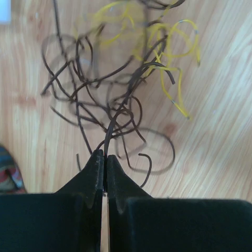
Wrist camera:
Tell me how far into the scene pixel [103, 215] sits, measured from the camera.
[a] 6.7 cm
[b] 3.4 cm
[a] 6.7 cm

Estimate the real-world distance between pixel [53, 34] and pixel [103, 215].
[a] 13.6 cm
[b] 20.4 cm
[b] 20.4 cm

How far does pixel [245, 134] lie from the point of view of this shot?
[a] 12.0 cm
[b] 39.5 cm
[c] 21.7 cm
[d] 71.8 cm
[c] 21.7 cm

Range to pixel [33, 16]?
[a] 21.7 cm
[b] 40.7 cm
[a] 21.7 cm

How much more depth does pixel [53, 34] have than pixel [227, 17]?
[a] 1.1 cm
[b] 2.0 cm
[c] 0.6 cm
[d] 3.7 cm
[d] 3.7 cm

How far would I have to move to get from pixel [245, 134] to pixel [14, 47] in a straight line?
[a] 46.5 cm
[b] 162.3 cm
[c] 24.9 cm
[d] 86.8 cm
[c] 24.9 cm

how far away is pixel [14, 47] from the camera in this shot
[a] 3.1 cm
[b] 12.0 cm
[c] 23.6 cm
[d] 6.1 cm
[c] 23.6 cm

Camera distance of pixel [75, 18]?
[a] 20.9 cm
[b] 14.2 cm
[a] 20.9 cm

